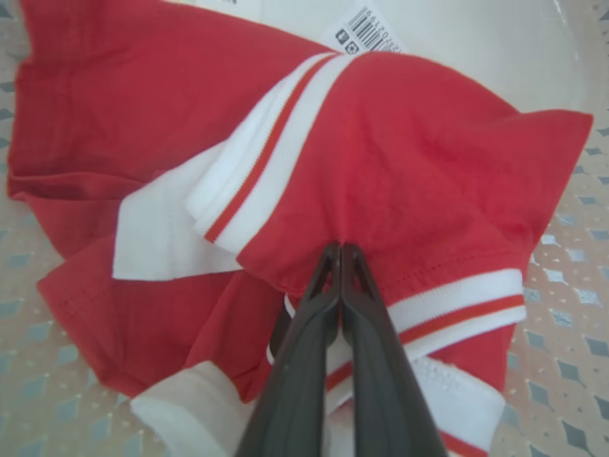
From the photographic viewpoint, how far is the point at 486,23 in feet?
0.510

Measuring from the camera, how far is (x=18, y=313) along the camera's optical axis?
121mm

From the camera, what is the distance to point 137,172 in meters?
0.144

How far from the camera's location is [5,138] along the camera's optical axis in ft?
0.457

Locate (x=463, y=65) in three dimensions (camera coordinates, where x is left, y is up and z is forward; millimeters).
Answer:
(-89, 92, 164)

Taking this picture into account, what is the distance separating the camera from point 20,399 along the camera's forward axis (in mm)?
101

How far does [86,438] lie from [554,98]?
246 mm

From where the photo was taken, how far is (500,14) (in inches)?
5.97

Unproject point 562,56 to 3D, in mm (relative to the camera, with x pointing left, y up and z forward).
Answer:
(-127, 86, 136)

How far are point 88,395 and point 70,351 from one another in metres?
0.020

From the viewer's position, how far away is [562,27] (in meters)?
0.133

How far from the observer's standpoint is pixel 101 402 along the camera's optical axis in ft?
0.378

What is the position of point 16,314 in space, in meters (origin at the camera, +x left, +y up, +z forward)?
(0.107, -0.032, 0.120)

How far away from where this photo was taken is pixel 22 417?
0.097 meters
